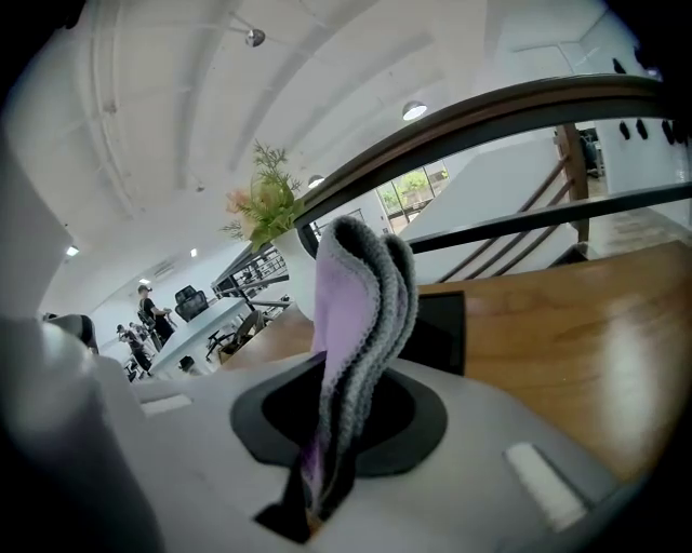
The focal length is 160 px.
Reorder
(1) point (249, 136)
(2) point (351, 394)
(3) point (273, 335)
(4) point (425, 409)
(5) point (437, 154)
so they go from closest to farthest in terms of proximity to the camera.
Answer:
(4) point (425, 409) → (2) point (351, 394) → (5) point (437, 154) → (3) point (273, 335) → (1) point (249, 136)

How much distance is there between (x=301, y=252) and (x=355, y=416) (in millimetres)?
302

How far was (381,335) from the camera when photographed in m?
0.07

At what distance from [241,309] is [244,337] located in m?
0.35

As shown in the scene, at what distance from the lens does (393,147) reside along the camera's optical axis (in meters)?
0.28

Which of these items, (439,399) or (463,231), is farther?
(463,231)

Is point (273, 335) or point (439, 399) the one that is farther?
point (273, 335)

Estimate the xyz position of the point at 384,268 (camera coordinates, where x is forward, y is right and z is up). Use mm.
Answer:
(71, 18, 2)

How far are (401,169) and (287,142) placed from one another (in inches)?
217.89

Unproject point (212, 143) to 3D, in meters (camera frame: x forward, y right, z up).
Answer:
(2.684, -3.175, 3.165)

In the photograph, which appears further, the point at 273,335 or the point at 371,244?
the point at 273,335

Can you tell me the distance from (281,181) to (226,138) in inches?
198.05

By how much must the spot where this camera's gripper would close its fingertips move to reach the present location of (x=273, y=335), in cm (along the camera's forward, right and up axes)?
(30.9, -18.7, -11.8)

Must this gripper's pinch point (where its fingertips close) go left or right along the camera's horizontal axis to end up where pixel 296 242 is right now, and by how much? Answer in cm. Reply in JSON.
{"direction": "left", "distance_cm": 8.8}

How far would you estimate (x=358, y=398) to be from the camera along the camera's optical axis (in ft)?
0.22

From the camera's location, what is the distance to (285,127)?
3.47 metres

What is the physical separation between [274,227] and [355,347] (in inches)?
10.61

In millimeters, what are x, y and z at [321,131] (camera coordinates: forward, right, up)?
(3927, -645, 4208)

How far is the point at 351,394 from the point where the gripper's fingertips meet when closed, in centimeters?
4.0

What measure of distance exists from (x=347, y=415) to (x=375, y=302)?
5.9 cm

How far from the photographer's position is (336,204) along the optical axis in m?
0.43

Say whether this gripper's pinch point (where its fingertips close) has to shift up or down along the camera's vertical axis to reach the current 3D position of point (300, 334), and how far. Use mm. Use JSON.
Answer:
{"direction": "down", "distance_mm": 92}

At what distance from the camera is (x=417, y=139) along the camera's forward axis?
0.25 m

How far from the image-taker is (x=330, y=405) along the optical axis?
7.0 cm

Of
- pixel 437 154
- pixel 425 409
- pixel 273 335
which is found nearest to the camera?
pixel 425 409

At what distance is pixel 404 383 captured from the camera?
6.5 centimetres

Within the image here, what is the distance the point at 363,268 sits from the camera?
7.2cm
